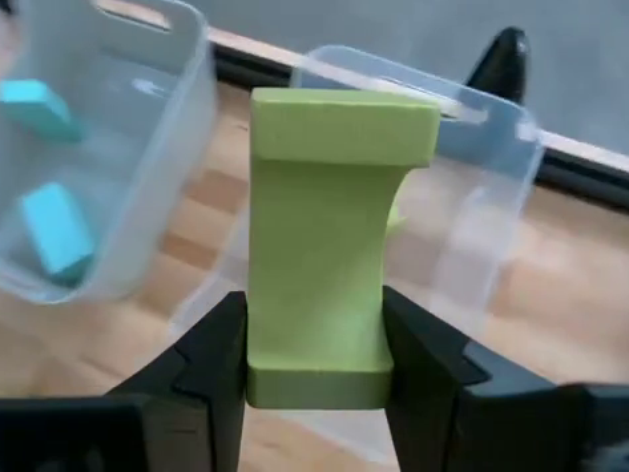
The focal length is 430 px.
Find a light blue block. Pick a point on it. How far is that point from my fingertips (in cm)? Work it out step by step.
Where the fingertips would meet: pixel (309, 307), depth ≈ 10.9 cm
Light blue block: pixel (60, 232), depth ≈ 28.8 cm
Forward = object depth − fingertip depth = 28.8 − 10.9 = 17.9 cm
Right of the fingertips ≈ -15.0 cm
Down from the fingertips ≈ -2.0 cm
Total distance = √(forward² + right² + down²) = √(17.9² + (-15.0)² + (-2.0)²) = 23.4 cm
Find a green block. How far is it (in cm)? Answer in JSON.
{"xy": [341, 140], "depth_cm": 7.6}
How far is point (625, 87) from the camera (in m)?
1.186
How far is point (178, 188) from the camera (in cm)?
31.8
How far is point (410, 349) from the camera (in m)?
0.076
